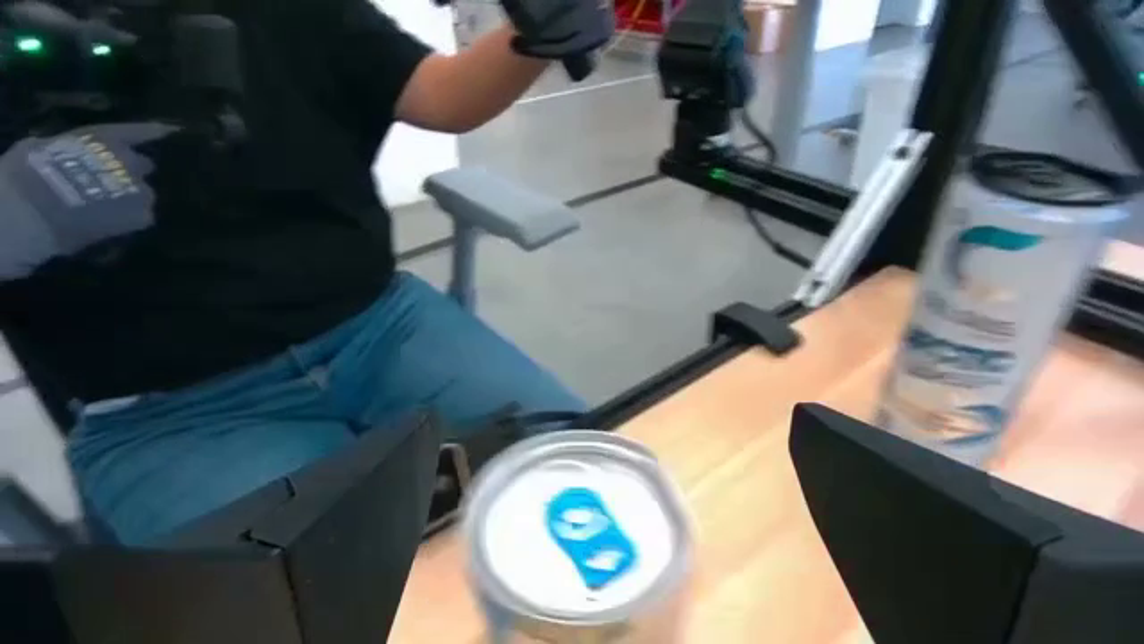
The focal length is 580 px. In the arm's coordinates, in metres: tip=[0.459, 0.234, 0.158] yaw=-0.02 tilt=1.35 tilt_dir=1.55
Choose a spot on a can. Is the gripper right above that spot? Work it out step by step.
Can: at (574, 528)
Spot straight below the gripper: (616, 538)
Offset right in the picture ≈ -0.009 m
Offset up in the picture ≈ 0.003 m
Picture right, in the arm's axes = (cos(yaw), sin(yaw)) = (cos(-0.02), sin(-0.02)) = (1.000, -0.020)
Picture up, in the arm's axes = (-sin(yaw), cos(yaw)) = (0.020, 1.000)
Move = offset right × picture right + offset up × picture up = -0.009 × (1.000, -0.020) + 0.003 × (0.020, 1.000) = (-0.009, 0.003) m
Goal = tip + move = (0.459, 0.234) + (-0.009, 0.003) = (0.450, 0.237) m
Distance to move = √((-0.009)² + 0.003²) = 0.009 m
Lined up (within 0.02 m)? 0.009 < 0.02, so yes
